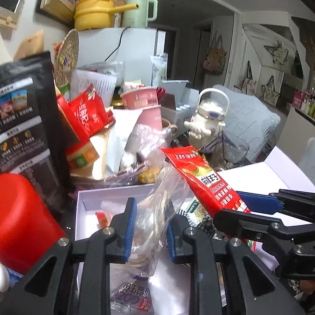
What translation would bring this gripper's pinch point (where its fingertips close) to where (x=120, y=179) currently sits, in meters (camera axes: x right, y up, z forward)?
(-0.054, 0.002, 0.119)

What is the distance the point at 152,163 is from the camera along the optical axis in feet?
0.88

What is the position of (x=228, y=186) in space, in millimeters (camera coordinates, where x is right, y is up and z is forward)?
(72, -28, 136)

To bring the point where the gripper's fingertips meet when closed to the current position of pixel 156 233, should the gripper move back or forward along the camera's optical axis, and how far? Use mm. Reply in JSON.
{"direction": "back", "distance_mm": 23}

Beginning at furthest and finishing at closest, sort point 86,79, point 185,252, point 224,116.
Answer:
point 224,116, point 86,79, point 185,252

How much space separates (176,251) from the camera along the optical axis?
6.7 centimetres

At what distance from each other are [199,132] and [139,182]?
0.22 m

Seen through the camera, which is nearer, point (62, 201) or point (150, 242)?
point (150, 242)

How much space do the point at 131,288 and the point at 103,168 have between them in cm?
20.1

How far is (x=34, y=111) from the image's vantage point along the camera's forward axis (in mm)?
132

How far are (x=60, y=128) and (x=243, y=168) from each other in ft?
1.20

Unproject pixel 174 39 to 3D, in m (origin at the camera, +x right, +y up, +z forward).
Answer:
(0.466, 2.904, 2.772)

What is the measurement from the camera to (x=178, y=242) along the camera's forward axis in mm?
73

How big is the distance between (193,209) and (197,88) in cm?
294.8

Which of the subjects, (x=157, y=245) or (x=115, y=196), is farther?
(x=115, y=196)

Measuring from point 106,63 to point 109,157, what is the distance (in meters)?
0.28

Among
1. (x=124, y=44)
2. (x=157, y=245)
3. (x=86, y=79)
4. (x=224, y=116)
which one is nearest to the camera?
(x=157, y=245)

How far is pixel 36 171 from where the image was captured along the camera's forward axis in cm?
15.5

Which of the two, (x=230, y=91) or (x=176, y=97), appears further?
(x=230, y=91)

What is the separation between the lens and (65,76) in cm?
34.9

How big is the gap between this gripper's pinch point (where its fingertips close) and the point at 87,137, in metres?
0.14

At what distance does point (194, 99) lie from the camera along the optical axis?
1.881ft

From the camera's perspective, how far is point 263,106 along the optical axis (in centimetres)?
50.2

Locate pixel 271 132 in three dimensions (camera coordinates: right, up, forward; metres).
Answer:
(0.412, 0.095, 0.413)

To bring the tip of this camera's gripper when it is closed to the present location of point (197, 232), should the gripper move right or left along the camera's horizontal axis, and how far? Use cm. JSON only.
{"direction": "right", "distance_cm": 3.2}

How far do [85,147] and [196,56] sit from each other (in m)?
3.21

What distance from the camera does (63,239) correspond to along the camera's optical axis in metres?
0.06
